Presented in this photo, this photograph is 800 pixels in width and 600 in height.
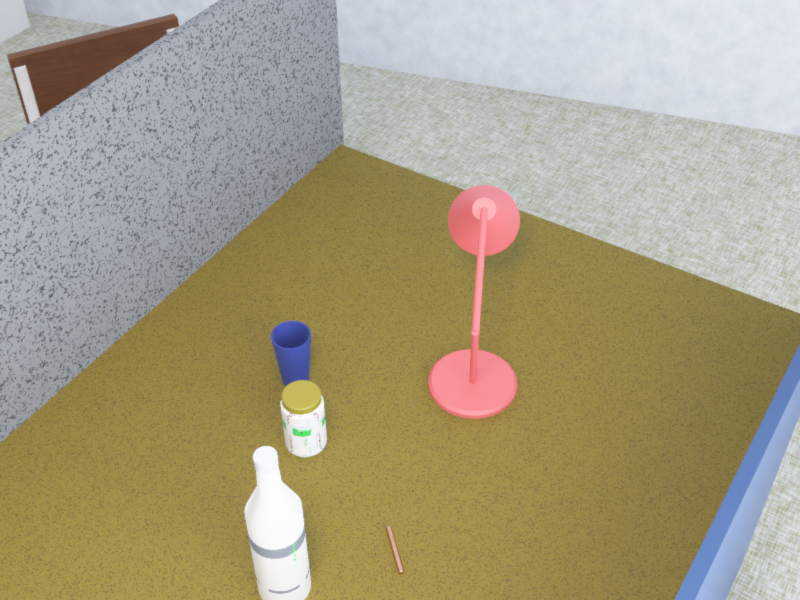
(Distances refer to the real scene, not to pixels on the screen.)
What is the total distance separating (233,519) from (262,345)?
1.211 feet

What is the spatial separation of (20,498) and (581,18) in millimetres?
2693

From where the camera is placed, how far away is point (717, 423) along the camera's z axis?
5.731ft

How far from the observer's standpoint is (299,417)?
163.1cm

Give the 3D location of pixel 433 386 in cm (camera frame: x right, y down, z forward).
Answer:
(5.7, 14.6, 178.6)

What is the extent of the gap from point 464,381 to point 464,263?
32.2 cm

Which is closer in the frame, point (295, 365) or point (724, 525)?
point (724, 525)

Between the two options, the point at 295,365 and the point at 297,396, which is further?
the point at 295,365

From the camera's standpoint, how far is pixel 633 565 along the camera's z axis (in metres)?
1.55

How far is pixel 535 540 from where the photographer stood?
62.41 inches

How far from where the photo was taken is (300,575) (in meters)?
1.47

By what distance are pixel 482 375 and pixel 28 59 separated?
1444 millimetres

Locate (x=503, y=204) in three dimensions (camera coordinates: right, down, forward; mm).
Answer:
(177, -163, 1810)

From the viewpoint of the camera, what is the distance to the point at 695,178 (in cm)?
354.4

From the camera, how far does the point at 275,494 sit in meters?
1.36

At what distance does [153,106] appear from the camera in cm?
174.8

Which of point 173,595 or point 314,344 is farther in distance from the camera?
point 314,344

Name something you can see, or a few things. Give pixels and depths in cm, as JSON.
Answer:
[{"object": "cup", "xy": [292, 350], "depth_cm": 172.7}]
